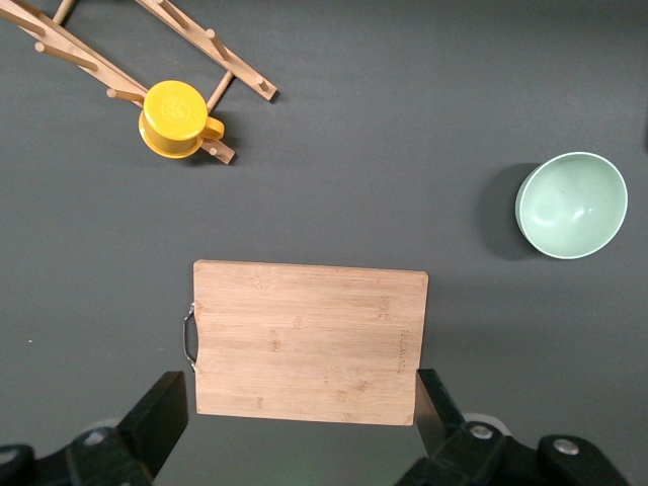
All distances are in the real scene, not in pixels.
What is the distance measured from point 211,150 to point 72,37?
0.232 metres

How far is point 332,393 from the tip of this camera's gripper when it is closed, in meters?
0.445

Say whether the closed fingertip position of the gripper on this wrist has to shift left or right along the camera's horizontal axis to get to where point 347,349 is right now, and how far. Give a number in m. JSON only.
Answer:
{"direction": "right", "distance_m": 0.040}

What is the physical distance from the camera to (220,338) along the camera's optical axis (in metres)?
0.570

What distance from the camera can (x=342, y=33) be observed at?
0.505 meters

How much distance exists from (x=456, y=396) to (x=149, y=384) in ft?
1.535

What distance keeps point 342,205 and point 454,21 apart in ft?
0.902

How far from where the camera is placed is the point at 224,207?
54.8 cm

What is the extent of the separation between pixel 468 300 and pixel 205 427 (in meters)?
0.446

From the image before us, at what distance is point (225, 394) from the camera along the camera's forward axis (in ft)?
1.924

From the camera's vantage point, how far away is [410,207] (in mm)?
543

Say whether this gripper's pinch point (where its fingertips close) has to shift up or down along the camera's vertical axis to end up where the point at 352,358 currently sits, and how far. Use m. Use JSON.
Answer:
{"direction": "down", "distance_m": 0.100}

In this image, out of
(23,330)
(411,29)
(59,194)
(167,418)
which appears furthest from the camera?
(23,330)

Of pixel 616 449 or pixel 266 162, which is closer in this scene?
pixel 266 162

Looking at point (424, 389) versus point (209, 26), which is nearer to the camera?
point (424, 389)

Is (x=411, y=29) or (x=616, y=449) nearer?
(x=411, y=29)

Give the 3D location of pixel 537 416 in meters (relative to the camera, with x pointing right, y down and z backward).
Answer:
(0.320, 0.258, -0.593)

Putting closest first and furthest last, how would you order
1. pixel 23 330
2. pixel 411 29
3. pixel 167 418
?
pixel 167 418
pixel 411 29
pixel 23 330

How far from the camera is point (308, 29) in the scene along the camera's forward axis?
0.505 meters

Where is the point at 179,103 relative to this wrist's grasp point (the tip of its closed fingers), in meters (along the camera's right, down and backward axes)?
(-0.151, -0.220, -0.264)

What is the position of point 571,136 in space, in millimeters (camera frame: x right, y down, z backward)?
(328, -149, -522)

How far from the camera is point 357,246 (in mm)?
553

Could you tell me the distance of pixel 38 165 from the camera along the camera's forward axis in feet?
1.778

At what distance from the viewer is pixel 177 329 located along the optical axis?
0.581 metres

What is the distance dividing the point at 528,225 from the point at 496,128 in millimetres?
137

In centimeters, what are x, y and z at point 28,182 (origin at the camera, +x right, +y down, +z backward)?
(-41.9, -9.1, -54.6)

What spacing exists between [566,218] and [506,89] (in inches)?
7.52
